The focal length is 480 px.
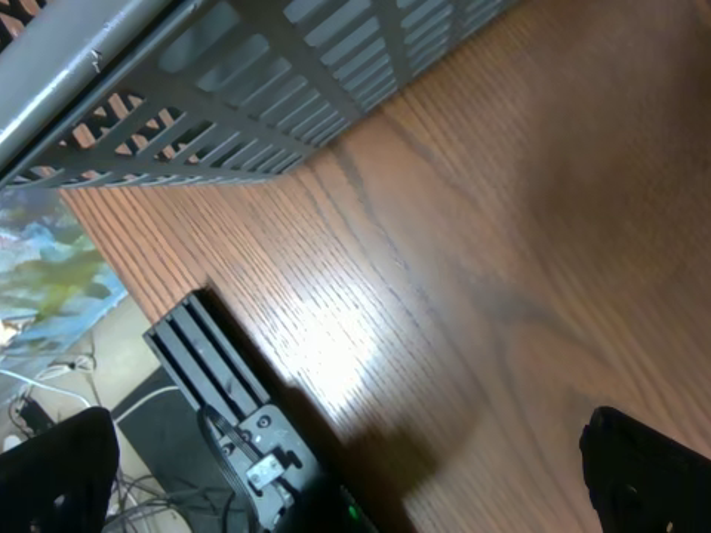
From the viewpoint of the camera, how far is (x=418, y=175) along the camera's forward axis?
1.151ft

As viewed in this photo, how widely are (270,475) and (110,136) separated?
286 mm

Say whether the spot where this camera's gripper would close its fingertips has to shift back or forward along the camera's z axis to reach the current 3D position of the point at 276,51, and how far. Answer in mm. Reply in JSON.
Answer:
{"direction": "forward", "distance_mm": 58}

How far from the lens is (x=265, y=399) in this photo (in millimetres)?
363

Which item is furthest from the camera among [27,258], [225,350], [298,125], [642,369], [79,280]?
[79,280]

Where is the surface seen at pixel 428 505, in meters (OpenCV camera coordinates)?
(0.055, 0.180, 0.362)

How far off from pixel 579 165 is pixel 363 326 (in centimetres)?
18.9

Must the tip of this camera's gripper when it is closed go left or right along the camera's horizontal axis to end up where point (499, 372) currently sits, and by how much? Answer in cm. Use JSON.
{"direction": "right", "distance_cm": 10.6}

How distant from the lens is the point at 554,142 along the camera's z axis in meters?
0.33

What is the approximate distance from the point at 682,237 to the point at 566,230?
0.233 ft

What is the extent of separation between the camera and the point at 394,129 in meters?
0.35

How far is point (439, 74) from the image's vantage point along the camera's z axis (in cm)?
34.4

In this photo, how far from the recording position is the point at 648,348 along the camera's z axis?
0.33 meters

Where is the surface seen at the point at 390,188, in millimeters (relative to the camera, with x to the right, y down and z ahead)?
(25, -57, 356)

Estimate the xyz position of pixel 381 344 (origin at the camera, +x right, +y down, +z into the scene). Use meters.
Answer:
(0.019, 0.059, 0.363)

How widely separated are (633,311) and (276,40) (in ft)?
0.96

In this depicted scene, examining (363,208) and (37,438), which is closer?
(37,438)

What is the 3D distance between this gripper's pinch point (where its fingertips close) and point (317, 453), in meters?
0.28

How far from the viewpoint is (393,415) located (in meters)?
0.36

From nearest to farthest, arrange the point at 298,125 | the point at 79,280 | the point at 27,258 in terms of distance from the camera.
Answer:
1. the point at 298,125
2. the point at 27,258
3. the point at 79,280

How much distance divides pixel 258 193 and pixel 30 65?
0.28m

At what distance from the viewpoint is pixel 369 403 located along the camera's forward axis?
367 mm

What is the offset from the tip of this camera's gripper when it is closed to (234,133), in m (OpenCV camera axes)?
(-0.047, -0.089, 0.105)

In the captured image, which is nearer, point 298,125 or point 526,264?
point 298,125

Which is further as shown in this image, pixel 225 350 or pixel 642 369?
pixel 225 350

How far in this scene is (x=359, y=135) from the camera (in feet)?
1.18

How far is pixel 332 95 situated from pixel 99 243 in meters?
0.28
